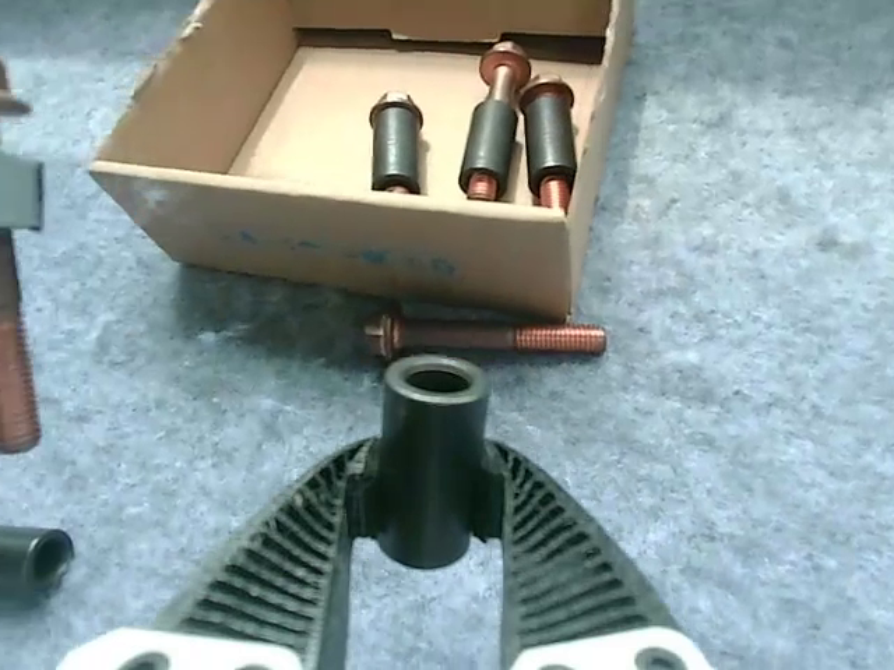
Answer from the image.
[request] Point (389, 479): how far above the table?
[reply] 7.4 cm
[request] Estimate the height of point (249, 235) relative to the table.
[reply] 2.8 cm
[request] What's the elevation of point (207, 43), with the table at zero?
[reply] 4.1 cm
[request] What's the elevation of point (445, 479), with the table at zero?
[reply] 7.6 cm
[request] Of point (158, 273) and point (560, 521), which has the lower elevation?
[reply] point (158, 273)
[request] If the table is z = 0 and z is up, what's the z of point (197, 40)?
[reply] 4.5 cm
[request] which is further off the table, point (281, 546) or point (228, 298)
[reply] point (281, 546)
